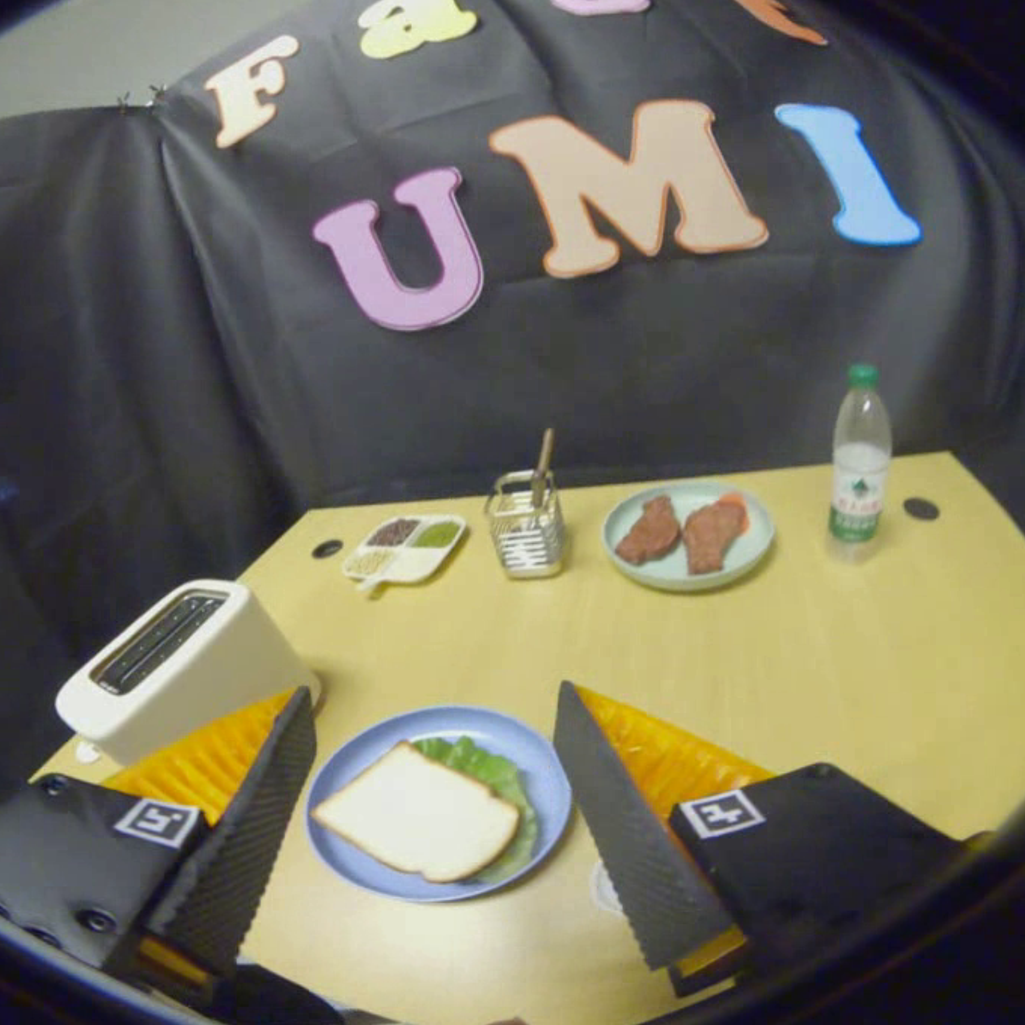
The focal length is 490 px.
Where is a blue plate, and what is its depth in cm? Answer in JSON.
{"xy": [370, 873], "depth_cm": 24.5}
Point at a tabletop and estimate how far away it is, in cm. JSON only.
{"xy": [823, 656], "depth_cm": 32.3}
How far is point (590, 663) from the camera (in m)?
0.43
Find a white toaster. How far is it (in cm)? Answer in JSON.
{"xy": [181, 671], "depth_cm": 32.4}
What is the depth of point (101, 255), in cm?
76.2
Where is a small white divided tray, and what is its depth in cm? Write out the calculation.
Location: (406, 549)
Endpoints: (345, 559), (459, 542)
Size in the image = √((459 - 345)² + (559 - 542)²) = 115 px
True size ≈ 17.1 cm
Depth = focal length × true size / size in the image = 490 × 17.1 / 115 = 72.9 cm
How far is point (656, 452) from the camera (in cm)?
77.5
